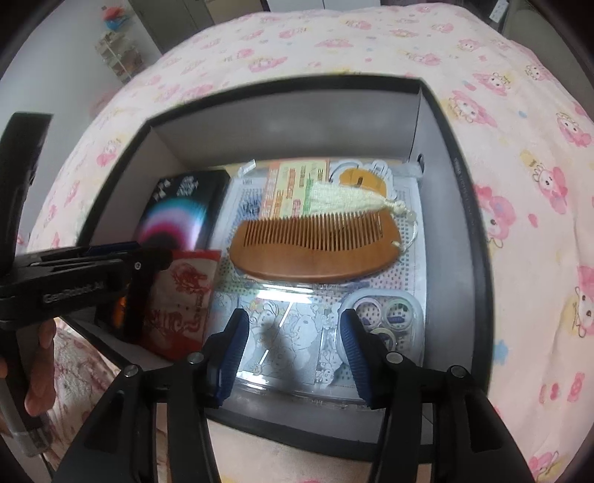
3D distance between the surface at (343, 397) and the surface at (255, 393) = 2.1 inches
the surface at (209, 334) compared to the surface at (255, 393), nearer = The surface at (255, 393)
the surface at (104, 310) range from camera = 6.4 inches
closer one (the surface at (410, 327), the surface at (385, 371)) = The surface at (385, 371)
